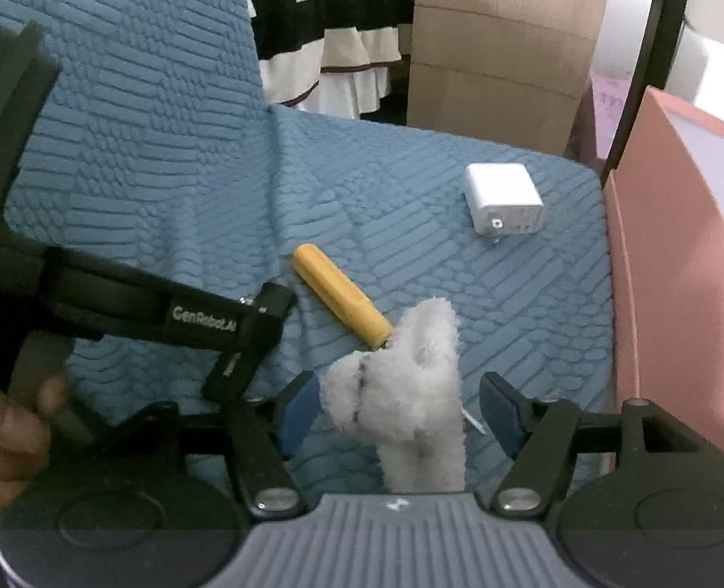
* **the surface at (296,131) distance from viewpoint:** 0.398m
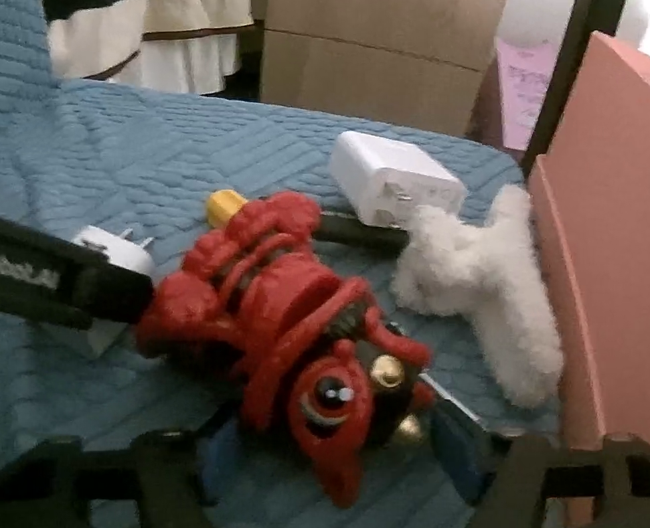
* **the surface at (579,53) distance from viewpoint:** 0.265m
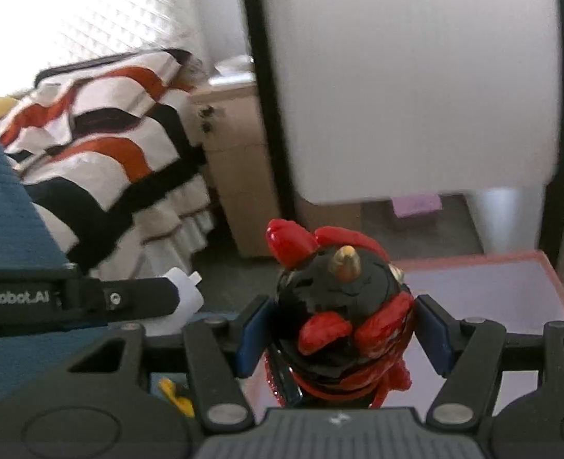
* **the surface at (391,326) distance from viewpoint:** 0.105m
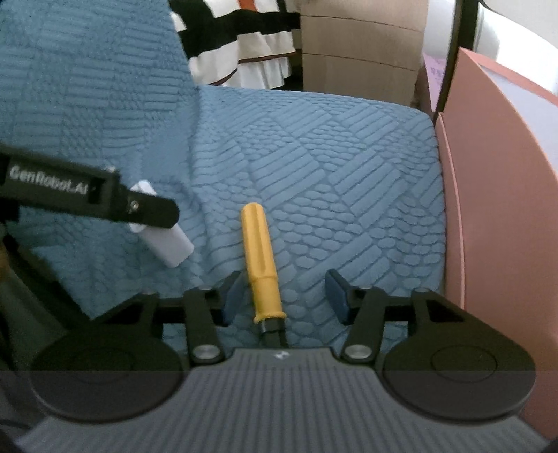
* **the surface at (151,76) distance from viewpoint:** 0.294m
